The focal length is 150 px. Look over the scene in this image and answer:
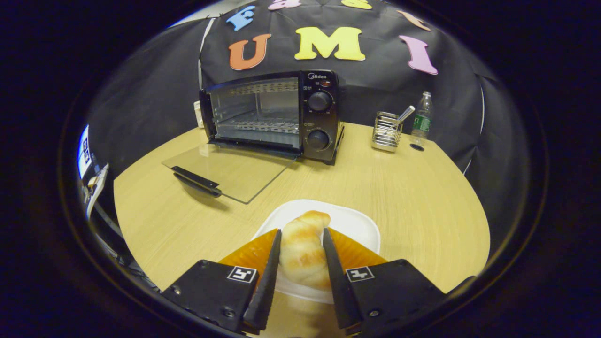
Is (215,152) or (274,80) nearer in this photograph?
(274,80)

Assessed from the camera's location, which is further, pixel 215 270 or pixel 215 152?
pixel 215 152

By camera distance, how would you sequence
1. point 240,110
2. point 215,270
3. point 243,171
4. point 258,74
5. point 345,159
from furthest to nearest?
1. point 258,74
2. point 240,110
3. point 345,159
4. point 243,171
5. point 215,270

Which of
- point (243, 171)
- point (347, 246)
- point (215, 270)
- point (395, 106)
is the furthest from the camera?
point (395, 106)

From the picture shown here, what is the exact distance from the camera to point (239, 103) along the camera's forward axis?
35.1 centimetres

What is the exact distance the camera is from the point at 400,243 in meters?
0.139

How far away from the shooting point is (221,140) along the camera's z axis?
0.334 metres

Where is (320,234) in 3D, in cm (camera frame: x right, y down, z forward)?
(1.7, 6.8, 13.3)

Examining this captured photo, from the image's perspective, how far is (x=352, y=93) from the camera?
0.591 metres

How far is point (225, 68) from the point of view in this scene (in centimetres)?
64.7

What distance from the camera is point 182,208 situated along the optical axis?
184 millimetres

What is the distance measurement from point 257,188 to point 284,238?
0.431ft

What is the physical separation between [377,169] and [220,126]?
387 mm

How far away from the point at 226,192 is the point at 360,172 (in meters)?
0.245

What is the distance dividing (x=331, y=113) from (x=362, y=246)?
0.210 metres

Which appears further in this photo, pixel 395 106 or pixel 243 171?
pixel 395 106

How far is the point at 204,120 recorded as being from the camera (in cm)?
29.6

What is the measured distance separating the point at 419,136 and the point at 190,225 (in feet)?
2.141

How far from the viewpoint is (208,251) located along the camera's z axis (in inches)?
5.12

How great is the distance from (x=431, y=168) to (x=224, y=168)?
0.497 metres

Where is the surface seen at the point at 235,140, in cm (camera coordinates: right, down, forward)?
(-16.1, -8.5, 32.9)

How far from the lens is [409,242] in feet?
0.447

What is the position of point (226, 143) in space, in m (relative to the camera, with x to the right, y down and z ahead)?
(-0.184, -0.078, 0.330)
